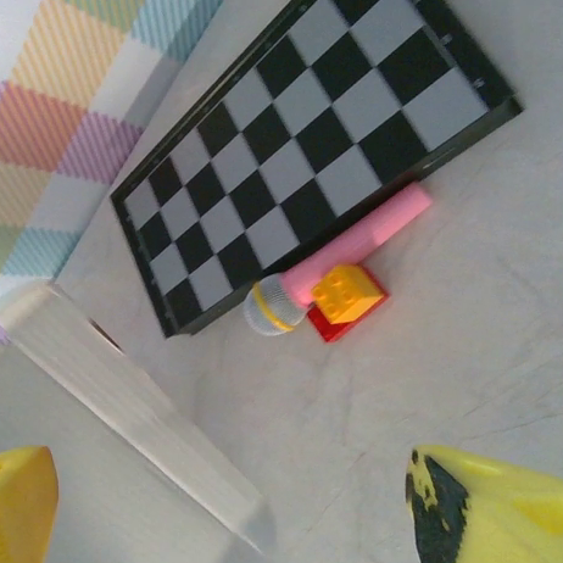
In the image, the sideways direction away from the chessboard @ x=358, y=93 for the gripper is left.
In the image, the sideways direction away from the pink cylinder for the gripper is left.
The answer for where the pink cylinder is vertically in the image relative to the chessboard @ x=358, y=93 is down.
